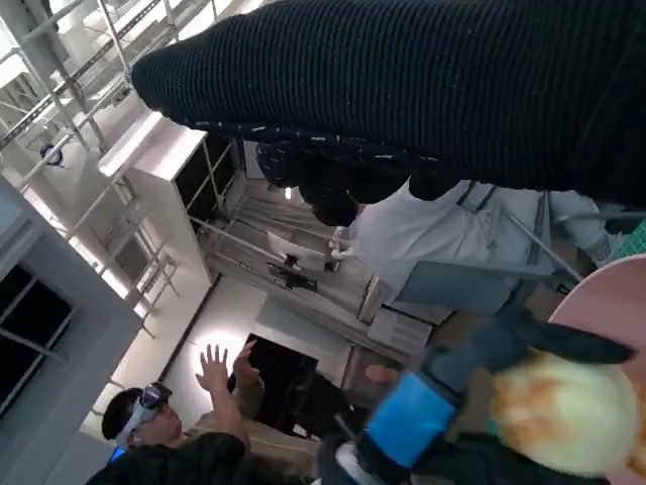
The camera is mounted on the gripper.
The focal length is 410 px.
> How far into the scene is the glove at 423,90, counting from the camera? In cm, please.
9.9
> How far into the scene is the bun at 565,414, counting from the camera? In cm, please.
18.6
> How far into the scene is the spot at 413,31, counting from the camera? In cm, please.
9.9
